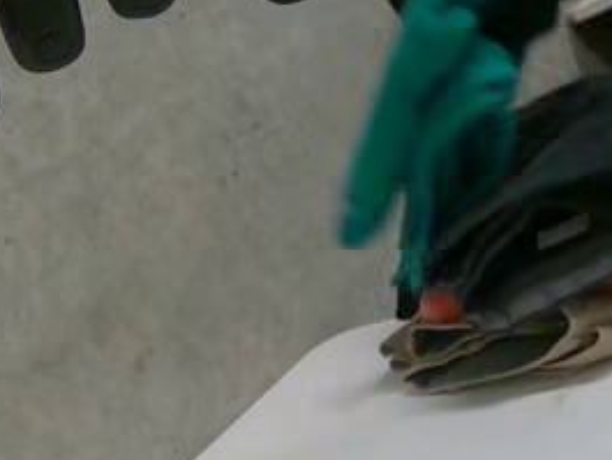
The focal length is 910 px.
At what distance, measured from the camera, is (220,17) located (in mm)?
1041

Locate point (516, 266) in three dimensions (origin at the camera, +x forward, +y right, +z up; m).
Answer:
(0.582, 0.134, -0.024)

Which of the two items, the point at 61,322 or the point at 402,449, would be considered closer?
the point at 402,449

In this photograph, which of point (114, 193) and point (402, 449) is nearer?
point (402, 449)

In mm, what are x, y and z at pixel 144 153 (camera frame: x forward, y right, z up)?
(908, -161, 74)

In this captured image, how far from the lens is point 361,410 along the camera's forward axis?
29.59 inches

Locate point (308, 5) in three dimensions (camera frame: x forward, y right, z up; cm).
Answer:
(116.6, 0.2, 28.1)

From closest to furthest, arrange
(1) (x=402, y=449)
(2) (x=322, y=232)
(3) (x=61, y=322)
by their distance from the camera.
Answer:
(1) (x=402, y=449) < (3) (x=61, y=322) < (2) (x=322, y=232)

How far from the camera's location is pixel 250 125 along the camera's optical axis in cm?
103.1

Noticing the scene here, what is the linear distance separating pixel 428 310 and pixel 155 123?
0.408m

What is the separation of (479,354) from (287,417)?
0.235 meters

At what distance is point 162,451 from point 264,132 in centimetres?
39.1

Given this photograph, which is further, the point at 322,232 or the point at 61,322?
the point at 322,232

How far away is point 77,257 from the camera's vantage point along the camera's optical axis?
0.819 m

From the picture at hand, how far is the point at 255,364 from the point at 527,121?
453mm

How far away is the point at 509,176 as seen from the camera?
570 mm

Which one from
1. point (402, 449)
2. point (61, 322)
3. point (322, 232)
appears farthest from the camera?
point (322, 232)

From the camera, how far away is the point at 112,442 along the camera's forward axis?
794 mm

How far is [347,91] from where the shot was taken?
1.180 meters

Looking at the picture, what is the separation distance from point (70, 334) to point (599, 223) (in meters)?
0.463

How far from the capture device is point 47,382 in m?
0.765

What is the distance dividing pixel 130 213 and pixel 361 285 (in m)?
0.336

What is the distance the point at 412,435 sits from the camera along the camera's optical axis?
25.70 inches
